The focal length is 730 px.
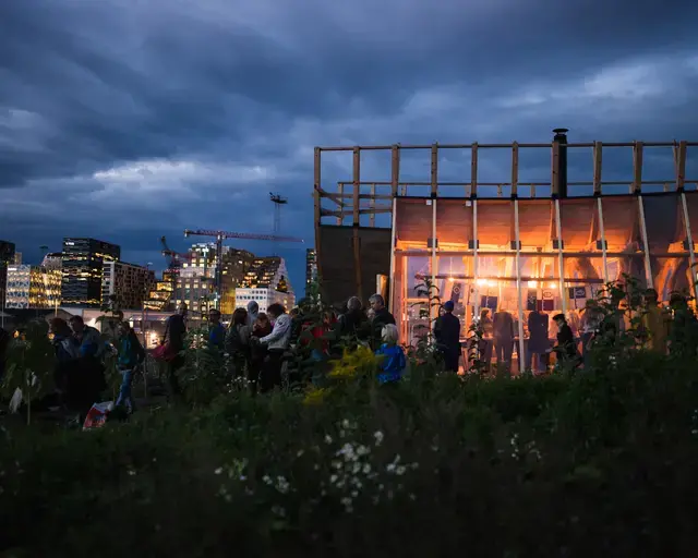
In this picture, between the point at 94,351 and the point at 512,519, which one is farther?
the point at 94,351

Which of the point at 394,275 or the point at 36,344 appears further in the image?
the point at 394,275

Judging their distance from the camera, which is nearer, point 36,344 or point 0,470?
point 0,470

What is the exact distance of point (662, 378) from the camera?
11.7 feet

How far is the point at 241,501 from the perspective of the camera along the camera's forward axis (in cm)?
236

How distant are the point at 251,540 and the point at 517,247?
1509cm

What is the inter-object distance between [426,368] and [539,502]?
234cm

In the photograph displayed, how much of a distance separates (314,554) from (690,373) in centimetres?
232

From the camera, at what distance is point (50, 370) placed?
5824 mm

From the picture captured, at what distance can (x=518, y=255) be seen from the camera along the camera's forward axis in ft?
54.7

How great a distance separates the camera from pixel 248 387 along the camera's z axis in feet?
18.2

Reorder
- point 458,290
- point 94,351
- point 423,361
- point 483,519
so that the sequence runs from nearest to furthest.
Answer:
1. point 483,519
2. point 423,361
3. point 94,351
4. point 458,290

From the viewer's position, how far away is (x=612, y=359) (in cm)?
407

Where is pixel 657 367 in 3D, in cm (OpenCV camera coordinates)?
(163, 47, 388)

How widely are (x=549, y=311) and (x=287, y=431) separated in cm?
1400

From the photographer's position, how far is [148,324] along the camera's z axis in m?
39.1

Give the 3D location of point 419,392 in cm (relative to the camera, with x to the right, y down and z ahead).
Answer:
(36, 59, 378)

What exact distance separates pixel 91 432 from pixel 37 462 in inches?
26.8

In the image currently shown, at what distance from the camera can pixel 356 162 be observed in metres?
17.8

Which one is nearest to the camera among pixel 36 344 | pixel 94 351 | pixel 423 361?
pixel 36 344

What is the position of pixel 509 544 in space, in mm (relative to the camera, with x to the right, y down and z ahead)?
(538, 888, 2451)

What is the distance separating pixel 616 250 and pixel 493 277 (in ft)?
9.74

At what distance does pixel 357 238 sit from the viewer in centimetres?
1814
